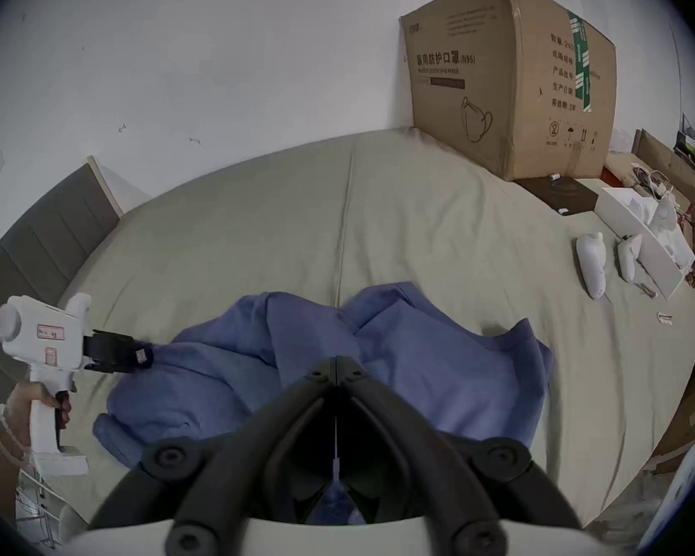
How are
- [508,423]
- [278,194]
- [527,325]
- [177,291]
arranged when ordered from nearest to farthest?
[508,423] < [527,325] < [177,291] < [278,194]

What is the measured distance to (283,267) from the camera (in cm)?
34.3

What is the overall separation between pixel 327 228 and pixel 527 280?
320mm

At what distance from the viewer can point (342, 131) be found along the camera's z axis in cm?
85.4

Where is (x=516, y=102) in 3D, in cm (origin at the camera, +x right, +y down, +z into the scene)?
(36.4, -35.6, 32.5)

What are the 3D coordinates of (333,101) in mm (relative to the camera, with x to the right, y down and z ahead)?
(-46, -686, 760)

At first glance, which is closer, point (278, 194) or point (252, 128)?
point (278, 194)

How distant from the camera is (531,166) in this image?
0.43 metres

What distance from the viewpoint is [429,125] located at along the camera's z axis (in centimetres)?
73.4

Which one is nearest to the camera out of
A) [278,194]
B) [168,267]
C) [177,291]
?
[177,291]

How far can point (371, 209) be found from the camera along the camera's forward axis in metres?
0.42

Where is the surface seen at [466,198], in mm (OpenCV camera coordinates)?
(231, -150, 410)

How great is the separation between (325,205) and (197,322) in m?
0.31

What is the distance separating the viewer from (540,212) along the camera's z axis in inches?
14.10

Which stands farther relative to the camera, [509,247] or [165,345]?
[509,247]

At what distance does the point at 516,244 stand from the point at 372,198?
0.900ft

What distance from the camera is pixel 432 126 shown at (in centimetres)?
71.9

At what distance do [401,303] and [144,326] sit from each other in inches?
15.80

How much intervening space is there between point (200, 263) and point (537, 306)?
53.4 cm

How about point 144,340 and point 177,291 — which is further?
point 177,291

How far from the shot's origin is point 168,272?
1.274ft

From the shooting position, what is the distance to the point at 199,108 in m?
0.66

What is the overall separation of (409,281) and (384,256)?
6.3 centimetres
